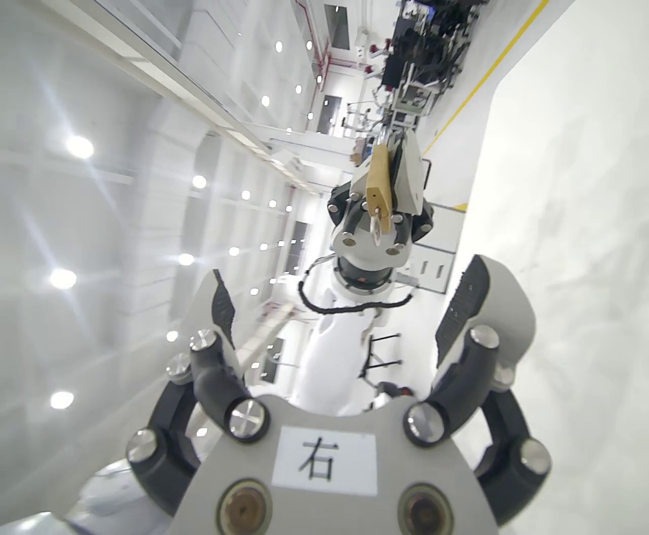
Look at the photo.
<question>distance camera the white label seen at x=314, y=459
Give it in centimetres.</question>
<answer>6.2 cm.</answer>
<question>What's the span of the white label seen at x=314, y=459 along its longest direction? Give it in centimetres.</question>
<answer>2.7 cm.</answer>
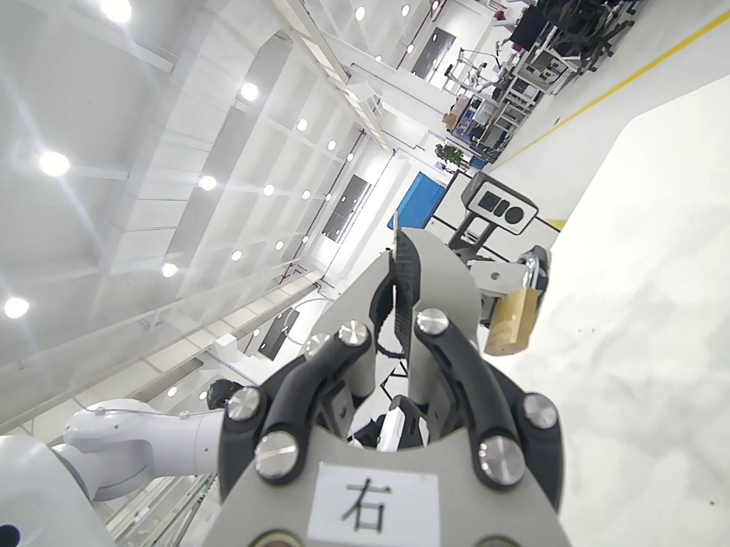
<question>distance camera the white label seen at x=360, y=506
Give it in centimetres.</question>
<answer>6.2 cm.</answer>
